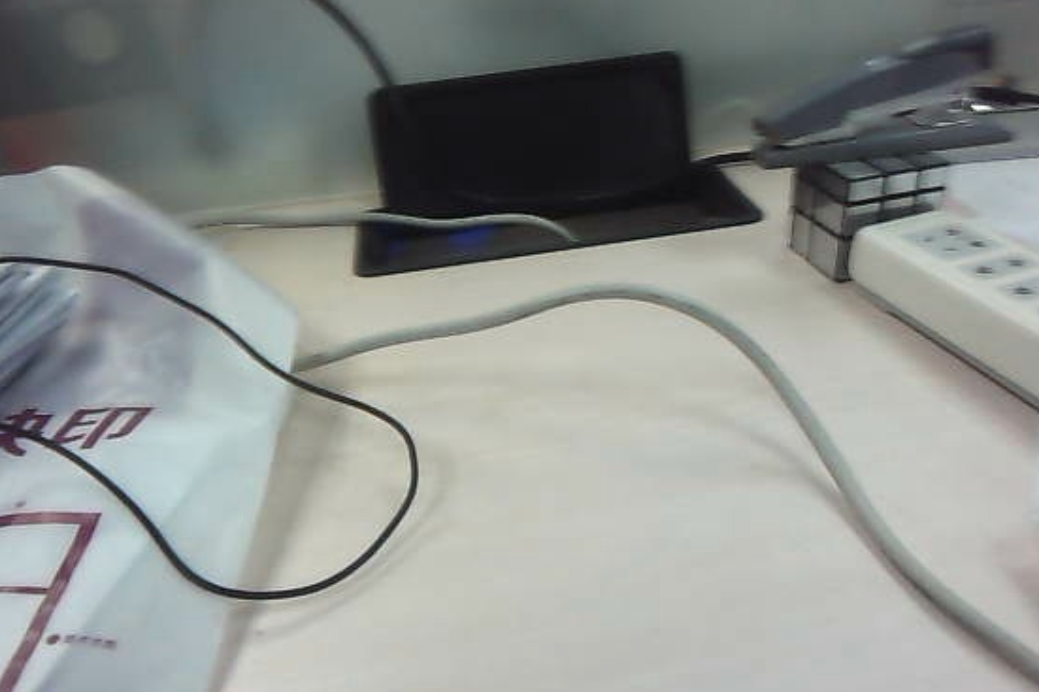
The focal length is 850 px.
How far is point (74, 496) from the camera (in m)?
0.317
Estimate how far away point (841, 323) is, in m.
0.430
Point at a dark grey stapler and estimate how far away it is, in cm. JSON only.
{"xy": [892, 108], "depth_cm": 44.6}
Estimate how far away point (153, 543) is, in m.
0.303
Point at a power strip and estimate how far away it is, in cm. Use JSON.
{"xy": [1022, 315], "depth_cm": 35.5}
